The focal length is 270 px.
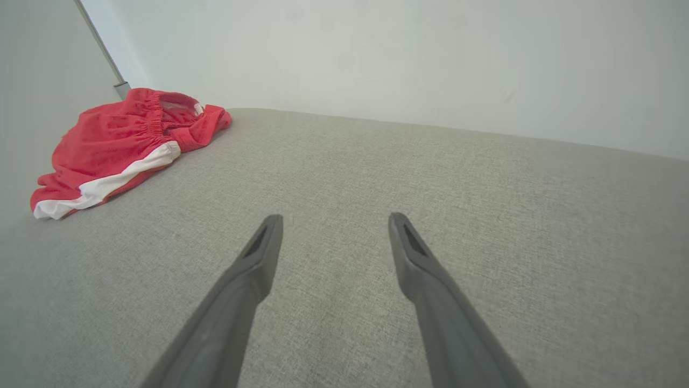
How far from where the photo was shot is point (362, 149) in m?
0.317

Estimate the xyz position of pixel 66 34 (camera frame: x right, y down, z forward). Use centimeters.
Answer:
(-84.8, -54.8, 73.3)

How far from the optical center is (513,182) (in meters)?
0.235

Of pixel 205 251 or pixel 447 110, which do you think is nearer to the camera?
pixel 205 251

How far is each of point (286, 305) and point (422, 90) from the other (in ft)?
1.577

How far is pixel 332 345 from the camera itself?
15.4 centimetres

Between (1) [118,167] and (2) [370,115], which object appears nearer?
(1) [118,167]

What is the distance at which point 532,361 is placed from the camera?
0.132m

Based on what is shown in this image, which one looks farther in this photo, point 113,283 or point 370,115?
point 370,115

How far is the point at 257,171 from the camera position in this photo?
1.001 feet

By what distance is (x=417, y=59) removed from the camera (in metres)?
0.472

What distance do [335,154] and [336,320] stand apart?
7.97 inches

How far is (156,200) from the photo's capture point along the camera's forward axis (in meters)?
0.296

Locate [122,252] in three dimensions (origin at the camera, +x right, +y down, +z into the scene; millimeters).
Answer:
(-212, 36, 245)

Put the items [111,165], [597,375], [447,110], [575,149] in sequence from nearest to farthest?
[597,375] → [575,149] → [111,165] → [447,110]

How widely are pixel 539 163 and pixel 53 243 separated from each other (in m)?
0.538

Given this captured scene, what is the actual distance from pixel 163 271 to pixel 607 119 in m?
0.620

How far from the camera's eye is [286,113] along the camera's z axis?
0.463 m

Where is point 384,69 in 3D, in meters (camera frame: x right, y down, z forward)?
(0.078, -0.286, 0.513)

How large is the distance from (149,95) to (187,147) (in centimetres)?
11.5

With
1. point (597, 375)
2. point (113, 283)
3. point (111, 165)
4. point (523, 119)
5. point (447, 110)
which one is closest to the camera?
point (597, 375)

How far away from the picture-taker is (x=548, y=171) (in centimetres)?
24.5

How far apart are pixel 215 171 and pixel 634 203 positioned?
0.412m
